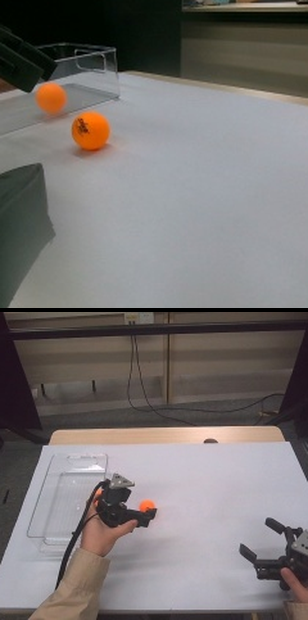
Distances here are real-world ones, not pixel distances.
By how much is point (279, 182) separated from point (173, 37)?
3.116ft

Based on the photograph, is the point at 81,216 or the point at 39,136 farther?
the point at 39,136

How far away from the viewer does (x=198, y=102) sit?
0.470 metres

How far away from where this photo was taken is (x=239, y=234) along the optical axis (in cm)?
21.1

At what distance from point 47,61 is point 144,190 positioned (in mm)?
173

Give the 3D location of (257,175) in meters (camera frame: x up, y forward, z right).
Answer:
(-0.019, 0.276, 0.091)

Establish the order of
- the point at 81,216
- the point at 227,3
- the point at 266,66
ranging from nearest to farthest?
the point at 81,216 → the point at 266,66 → the point at 227,3

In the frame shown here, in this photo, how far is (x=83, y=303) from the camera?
174 mm

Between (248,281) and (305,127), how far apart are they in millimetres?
246

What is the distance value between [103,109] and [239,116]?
0.633 feet

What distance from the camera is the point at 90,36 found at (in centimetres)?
92.4

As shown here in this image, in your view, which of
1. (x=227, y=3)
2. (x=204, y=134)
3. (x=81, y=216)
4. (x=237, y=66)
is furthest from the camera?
(x=227, y=3)

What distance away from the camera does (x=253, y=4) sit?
1602 millimetres

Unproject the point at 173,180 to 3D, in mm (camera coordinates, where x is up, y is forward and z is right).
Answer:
(-24, 278, 18)

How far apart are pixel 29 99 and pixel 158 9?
2.543 feet

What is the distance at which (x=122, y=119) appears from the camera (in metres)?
0.424

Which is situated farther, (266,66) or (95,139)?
(266,66)

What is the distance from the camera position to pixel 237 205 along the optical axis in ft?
0.782

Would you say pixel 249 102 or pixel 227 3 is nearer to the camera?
pixel 249 102

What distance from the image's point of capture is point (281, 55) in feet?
5.047

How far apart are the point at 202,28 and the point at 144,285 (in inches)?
72.13

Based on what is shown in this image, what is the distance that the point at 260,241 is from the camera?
0.204m

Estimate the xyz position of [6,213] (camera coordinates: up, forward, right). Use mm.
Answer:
(-13, 69, -31)
